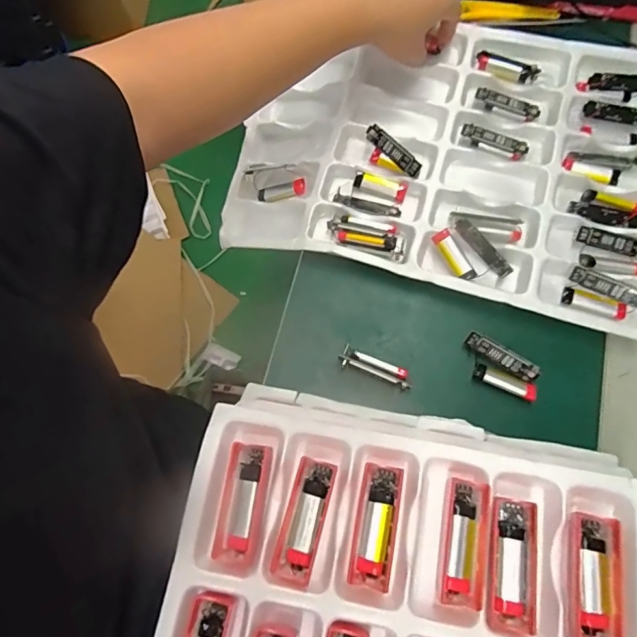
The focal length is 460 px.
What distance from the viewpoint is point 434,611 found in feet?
1.03

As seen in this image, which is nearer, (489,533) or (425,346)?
(489,533)

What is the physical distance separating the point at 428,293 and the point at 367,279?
0.06 meters

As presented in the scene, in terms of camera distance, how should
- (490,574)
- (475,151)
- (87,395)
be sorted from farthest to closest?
(475,151) → (87,395) → (490,574)

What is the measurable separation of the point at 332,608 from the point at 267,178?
0.41 meters

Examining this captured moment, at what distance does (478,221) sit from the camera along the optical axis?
45.3 centimetres

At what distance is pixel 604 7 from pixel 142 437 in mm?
698

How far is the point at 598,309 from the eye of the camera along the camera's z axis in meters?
0.42

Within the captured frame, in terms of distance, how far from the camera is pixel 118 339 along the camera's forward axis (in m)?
1.27

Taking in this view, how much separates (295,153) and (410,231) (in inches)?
6.64

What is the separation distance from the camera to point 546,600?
12.06 inches

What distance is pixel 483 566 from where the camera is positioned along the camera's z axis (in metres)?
0.31

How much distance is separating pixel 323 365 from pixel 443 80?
0.35 m

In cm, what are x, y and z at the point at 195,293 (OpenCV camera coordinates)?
(-34.1, -7.1, 129.4)

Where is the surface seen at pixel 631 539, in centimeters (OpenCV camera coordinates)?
(21.4, 15.1, 31.4)

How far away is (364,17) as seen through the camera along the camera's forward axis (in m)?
0.39

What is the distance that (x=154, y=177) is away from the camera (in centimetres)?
138.6

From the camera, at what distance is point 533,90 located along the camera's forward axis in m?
0.50

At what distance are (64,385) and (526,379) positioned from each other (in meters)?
0.41

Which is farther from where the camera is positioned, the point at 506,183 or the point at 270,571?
the point at 506,183

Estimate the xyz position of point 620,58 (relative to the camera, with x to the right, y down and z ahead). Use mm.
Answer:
(321, -276, 487)

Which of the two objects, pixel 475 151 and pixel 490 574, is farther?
pixel 475 151

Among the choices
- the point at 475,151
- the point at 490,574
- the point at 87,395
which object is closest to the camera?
the point at 490,574
